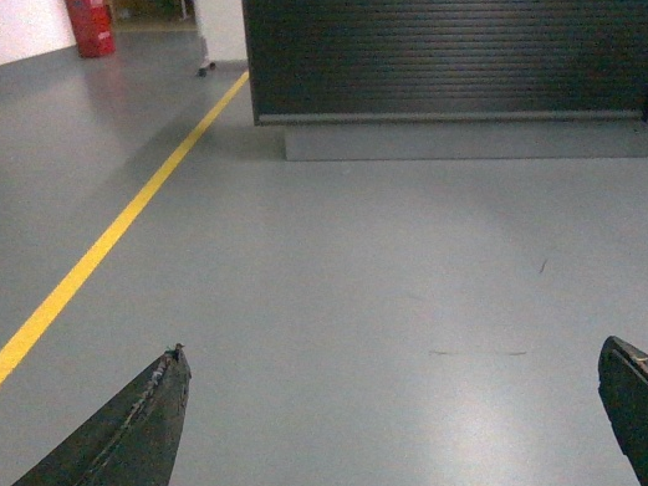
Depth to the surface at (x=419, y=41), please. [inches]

The camera is 59.4 inches from the surface at (x=419, y=41).

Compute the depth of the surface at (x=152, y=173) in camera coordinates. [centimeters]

I'd estimate 177.1 centimeters.

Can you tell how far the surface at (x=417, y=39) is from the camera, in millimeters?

1506 millimeters, roughly.

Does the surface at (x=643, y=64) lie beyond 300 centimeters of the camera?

no

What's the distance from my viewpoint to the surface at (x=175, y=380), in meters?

I'd estimate 0.094 meters.

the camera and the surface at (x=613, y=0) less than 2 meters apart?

yes

